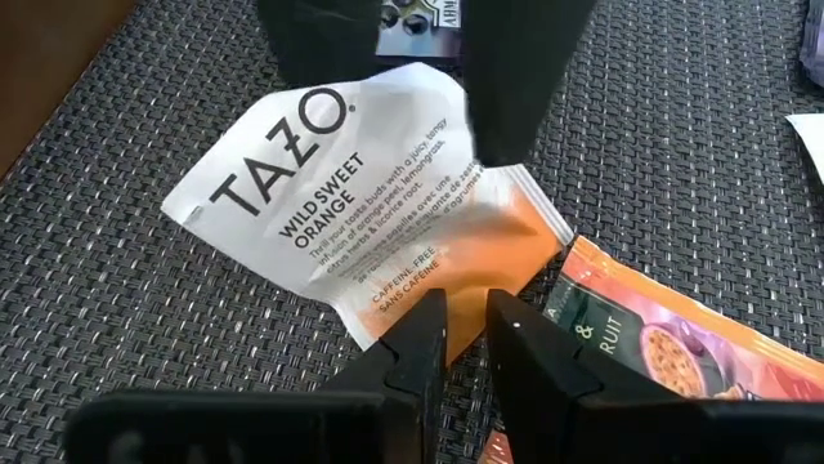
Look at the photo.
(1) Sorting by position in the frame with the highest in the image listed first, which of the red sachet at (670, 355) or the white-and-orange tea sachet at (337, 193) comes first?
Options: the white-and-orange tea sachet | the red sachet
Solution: the white-and-orange tea sachet
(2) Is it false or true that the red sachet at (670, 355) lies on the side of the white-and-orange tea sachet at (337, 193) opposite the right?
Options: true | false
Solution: false
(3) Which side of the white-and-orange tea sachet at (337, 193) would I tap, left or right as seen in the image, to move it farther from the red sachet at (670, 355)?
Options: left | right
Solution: right
